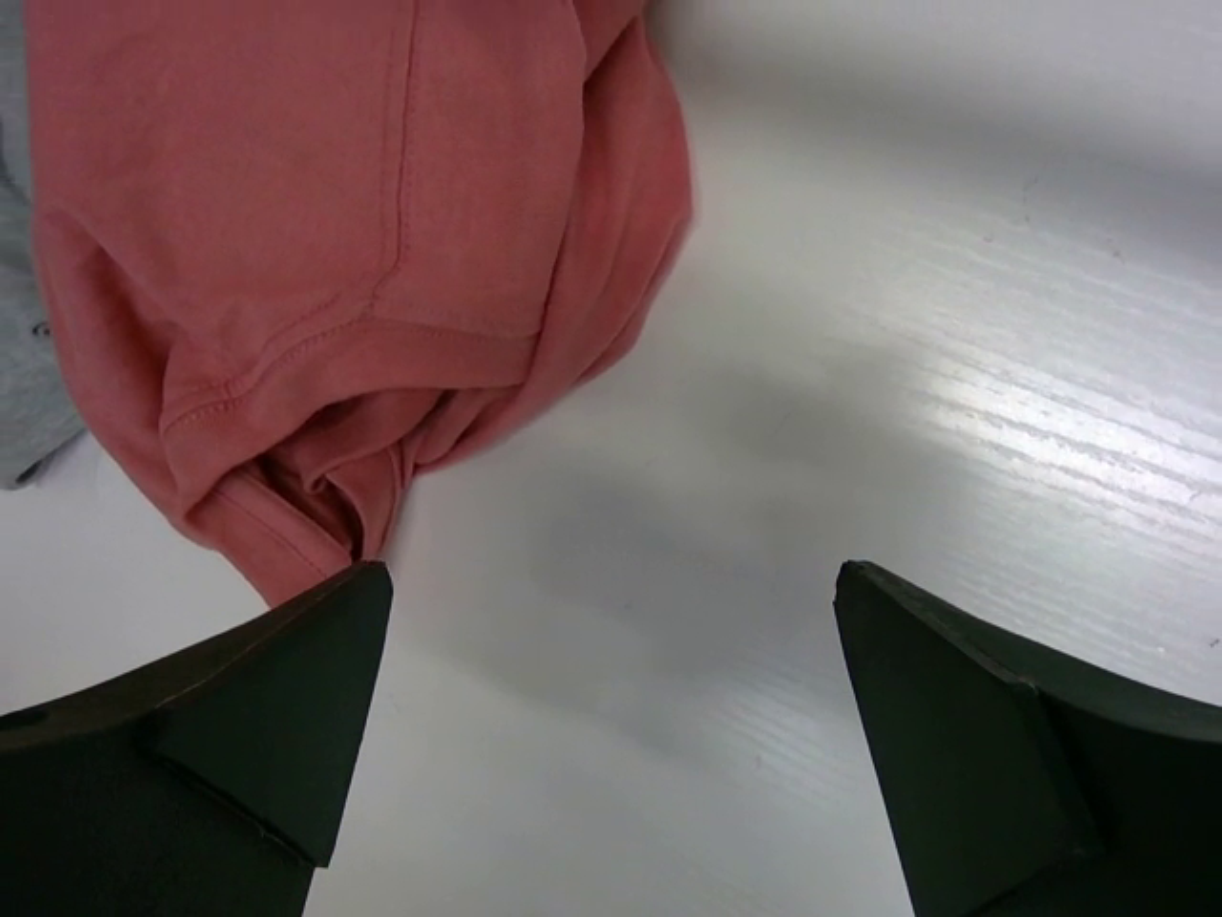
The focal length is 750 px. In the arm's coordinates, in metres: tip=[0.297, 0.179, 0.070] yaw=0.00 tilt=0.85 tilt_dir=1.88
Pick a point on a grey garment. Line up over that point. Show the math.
Grey garment: at (41, 421)
Going straight down, the gripper lands at: (705, 522)
Error right in the picture ~ -0.264 m
Error up in the picture ~ 0.032 m
Picture right, in the arm's axes = (cos(yaw), sin(yaw)) = (cos(0.00), sin(0.00)) = (1.000, 0.000)
Picture up, in the arm's axes = (-sin(yaw), cos(yaw)) = (0.000, 1.000)
Move = error right * picture right + error up * picture up = -0.264 * (1.000, 0.000) + 0.032 * (0.000, 1.000) = (-0.264, 0.032) m
Target = tip + move = (0.297, 0.179) + (-0.264, 0.032) = (0.033, 0.211) m
Distance to move = sqrt((-0.264)**2 + 0.032**2) = 0.266 m
Lined up to begin with (within 0.02 m)? 0.266 >= 0.02, so no
